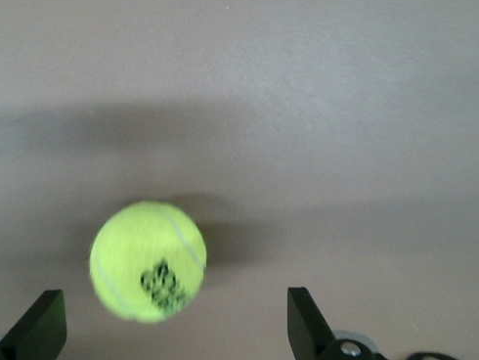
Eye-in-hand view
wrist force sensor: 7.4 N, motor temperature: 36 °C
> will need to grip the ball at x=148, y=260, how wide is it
approximately 72 mm
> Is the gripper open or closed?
It is open.
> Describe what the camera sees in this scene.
A bright yellow-green tennis ball with a dark printed logo rests on a plain greyish surface. Two dark gripper fingers reach in from the bottom of the view, and soft shadows fall across the surface.
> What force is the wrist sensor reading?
The wrist force sensor reads 7.4 N.
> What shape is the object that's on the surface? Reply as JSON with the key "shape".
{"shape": "sphere"}
